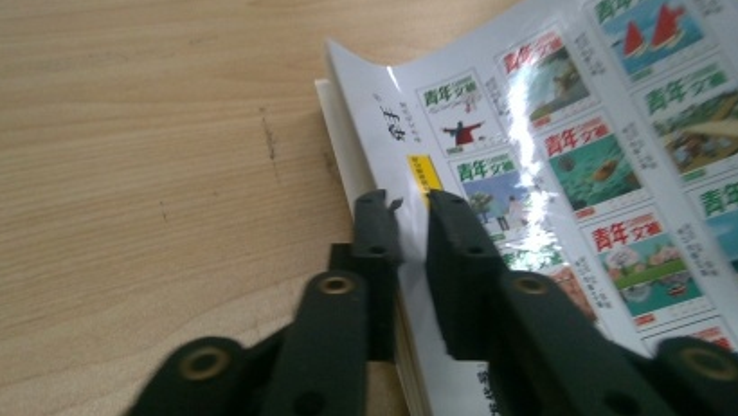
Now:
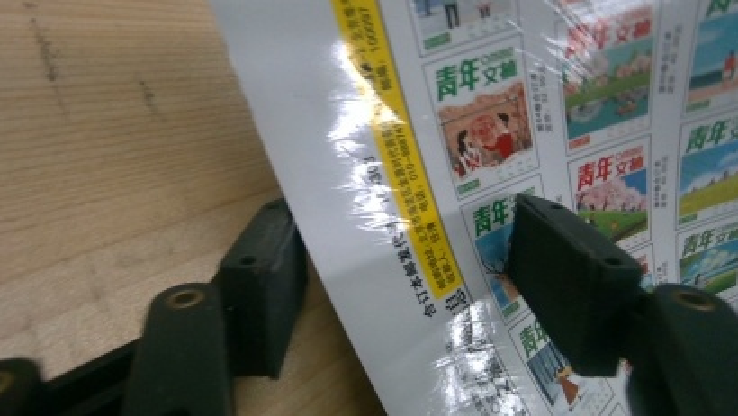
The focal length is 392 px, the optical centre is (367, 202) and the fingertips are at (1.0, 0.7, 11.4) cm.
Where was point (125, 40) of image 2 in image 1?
[315, 124]
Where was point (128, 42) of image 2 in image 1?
[317, 125]
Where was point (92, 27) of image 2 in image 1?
[296, 118]
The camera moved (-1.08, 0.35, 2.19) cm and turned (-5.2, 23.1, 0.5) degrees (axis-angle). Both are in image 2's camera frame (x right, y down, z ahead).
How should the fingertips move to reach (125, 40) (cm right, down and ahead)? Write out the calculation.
In image 1: (315, 124)
Lens distortion: small
With the camera's turn undone = (315, 124) rotated by (5.2, -23.1, -0.5) degrees = (130, 72)
Disparity in y = 72 − 40 = 32 px
Pixels from centre = 72 − 202 = -130 px
Depth = (focal length × move down − pixels from centre × move ahead) ÷ disparity = (392 × 0.35 − (-130) × 2.19) ÷ 32 = (137.2 − (-284.7)) ÷ 32 = 421.9 ÷ 32 = 13.2 cm
Right of the camera ≈ -8.3 cm
Down from the camera ≈ -5.5 cm
From the fingertips = (right, down, depth) − fingertips = (-8.3, -5.5, 13.2) − (1.0, 0.7, 11.4) = (-9.3, -6.2, 1.8) cm
Is that point where the fingertips would close? no
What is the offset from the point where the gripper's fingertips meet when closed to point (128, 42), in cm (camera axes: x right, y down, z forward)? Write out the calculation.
In image 1: (317, 125)
Lens distortion: small, but there's too little parallax to triangulate reliably
Depth by eye ≈ 12.3 cm
Right of the camera = (x − centre x) × depth ÷ focal length = (128 − 367) × 12.3 ÷ 392 = -7.5 cm
Down from the camera = (y − centre y) × depth ÷ focal length = (42 − 202) × 12.3 ÷ 392 = -5.0 cm
From the fingertips = (right, down, depth) − fingertips = (-7.5, -5.0, 12.3) − (1.0, 0.7, 11.4) = (-8.5, -5.7, 0.9) cm
Is that point where the fingertips would close? no
